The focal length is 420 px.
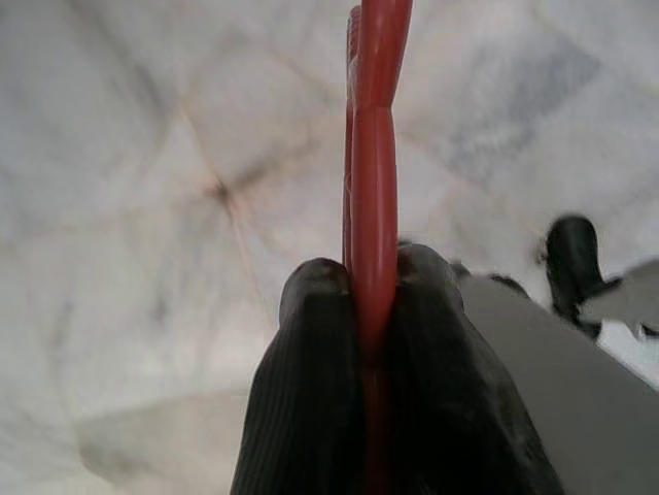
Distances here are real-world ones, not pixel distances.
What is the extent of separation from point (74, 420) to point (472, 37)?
35.23 inches

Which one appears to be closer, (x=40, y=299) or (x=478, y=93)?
(x=478, y=93)

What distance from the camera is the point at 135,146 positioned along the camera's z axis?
2.134ft

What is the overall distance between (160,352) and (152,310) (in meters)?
0.070

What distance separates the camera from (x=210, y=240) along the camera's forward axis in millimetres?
653

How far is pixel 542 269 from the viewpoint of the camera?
24.45 inches

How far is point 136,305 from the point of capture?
0.677 meters

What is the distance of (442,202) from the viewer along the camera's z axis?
61.6 centimetres

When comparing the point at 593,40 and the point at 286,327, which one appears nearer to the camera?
the point at 286,327

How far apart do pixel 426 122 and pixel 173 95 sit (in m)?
0.388

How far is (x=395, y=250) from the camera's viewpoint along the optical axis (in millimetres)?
74

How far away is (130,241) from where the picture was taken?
2.186 feet

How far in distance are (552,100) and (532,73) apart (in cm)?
4.8

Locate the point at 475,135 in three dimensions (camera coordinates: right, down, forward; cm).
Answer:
(20.4, -16.4, 60.7)

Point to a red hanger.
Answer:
(373, 186)

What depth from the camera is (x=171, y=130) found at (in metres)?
0.641

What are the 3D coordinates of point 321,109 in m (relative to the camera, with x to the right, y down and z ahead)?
(-0.020, -0.206, 0.620)

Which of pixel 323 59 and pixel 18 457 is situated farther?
pixel 18 457
